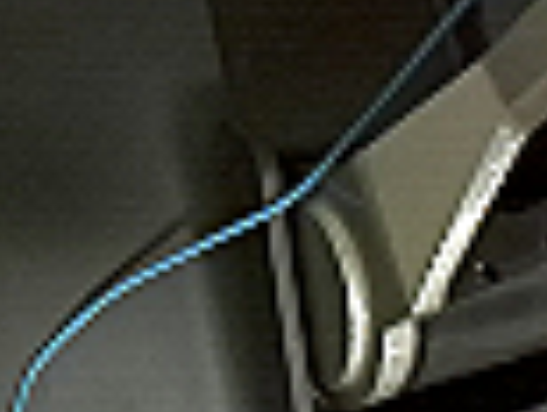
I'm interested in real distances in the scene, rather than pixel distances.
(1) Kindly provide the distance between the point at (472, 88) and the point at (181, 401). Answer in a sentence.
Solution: The straight-line distance between the point at (472, 88) and the point at (181, 401) is 21 cm.
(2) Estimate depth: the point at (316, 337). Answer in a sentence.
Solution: From the lens, the point at (316, 337) is about 33 cm away.
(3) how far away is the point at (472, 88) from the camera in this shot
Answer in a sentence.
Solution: Seen from the camera, the point at (472, 88) lies at a depth of 27 cm.
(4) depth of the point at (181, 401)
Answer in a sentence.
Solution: From the viewpoint of this photo, the point at (181, 401) is 34 cm away.
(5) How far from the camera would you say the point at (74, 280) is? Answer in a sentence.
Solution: The camera is separated from the point at (74, 280) by 33 cm.
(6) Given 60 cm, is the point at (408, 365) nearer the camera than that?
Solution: yes
